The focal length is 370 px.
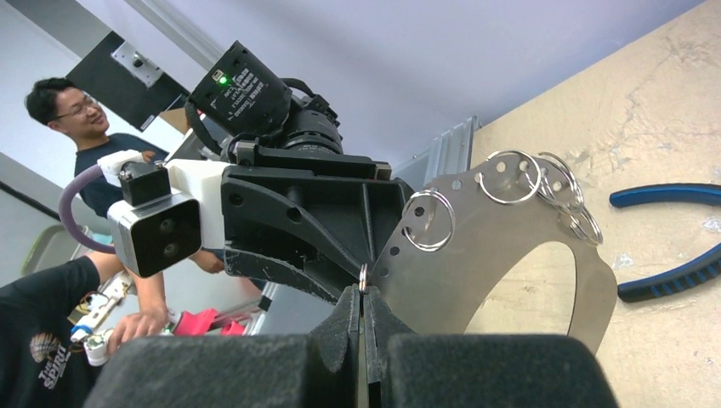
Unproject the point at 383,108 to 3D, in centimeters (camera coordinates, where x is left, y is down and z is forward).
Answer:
(-3.2, -19.5, 71.7)

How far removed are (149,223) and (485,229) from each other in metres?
0.172

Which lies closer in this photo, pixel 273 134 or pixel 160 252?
pixel 160 252

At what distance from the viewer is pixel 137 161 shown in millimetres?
209

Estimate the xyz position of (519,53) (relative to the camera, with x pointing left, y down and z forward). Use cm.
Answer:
(-23.8, -24.1, 57.0)

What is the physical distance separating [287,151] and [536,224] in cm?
13.8

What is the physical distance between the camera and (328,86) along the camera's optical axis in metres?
0.713

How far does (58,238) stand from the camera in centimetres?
218.9

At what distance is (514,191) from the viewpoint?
165 millimetres

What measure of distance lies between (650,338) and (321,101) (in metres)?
0.326

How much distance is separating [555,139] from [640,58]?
0.142 m

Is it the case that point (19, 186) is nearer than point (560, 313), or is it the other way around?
point (560, 313)

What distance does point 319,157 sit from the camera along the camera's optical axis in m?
0.215

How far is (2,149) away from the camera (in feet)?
6.336

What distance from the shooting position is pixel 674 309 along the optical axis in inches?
10.87

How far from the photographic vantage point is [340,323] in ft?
0.302

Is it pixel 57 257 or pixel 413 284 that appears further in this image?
pixel 57 257

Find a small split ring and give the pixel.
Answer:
(363,278)
